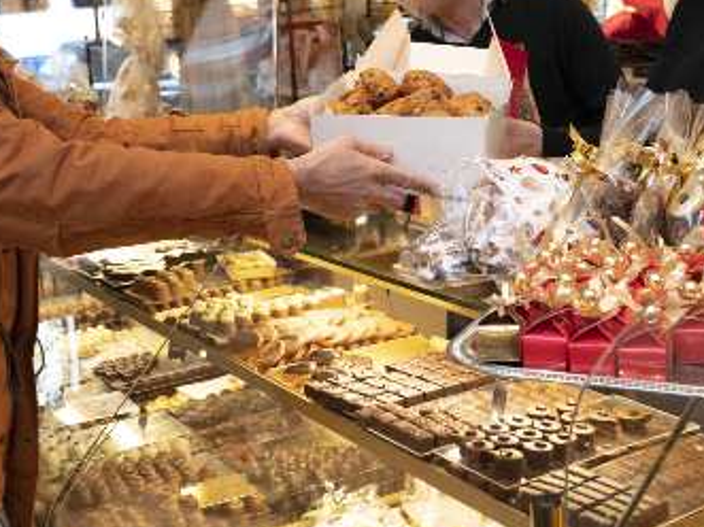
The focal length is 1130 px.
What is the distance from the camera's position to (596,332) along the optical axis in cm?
121

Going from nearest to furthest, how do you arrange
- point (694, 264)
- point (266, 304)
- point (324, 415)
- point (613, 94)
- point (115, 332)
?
point (694, 264), point (613, 94), point (324, 415), point (266, 304), point (115, 332)

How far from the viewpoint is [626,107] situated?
1.54 m

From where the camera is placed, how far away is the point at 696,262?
1.26 meters

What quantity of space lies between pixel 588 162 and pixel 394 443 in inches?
23.5

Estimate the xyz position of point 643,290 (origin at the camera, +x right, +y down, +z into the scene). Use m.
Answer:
(0.30, 0.03, 1.22)

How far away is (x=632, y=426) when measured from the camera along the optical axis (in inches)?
68.6

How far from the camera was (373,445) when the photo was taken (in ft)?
6.11

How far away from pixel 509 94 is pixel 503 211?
0.32 m

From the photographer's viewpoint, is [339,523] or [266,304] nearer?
[339,523]

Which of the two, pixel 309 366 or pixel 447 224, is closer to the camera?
pixel 447 224

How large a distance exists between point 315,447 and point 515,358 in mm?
1438

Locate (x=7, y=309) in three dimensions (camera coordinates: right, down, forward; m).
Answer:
(-0.64, 0.09, 2.07)

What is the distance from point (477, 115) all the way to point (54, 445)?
2.14m

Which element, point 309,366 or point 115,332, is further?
point 115,332

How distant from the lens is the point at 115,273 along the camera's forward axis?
9.75 feet

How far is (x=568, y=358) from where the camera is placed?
1.22 meters

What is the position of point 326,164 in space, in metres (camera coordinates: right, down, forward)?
(-0.04, -0.14, 1.63)

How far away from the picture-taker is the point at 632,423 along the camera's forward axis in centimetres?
175

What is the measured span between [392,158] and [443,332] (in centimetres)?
59

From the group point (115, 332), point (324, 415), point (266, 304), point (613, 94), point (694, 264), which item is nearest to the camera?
point (694, 264)

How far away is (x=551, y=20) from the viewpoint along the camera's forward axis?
10.3ft

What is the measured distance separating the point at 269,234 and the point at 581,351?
0.57m
